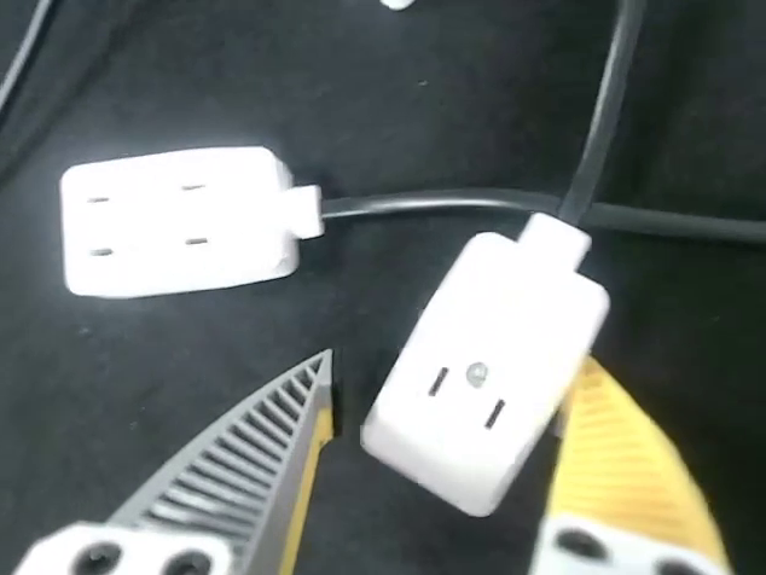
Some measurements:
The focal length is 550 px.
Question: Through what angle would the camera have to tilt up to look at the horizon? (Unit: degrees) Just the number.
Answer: 79

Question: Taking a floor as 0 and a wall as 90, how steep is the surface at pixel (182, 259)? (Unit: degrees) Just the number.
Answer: 17

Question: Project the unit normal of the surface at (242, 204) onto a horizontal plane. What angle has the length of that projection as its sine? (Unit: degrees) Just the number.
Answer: 27

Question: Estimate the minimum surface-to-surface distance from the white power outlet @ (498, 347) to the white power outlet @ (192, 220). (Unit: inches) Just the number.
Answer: 1

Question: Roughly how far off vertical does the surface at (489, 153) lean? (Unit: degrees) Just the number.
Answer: 90

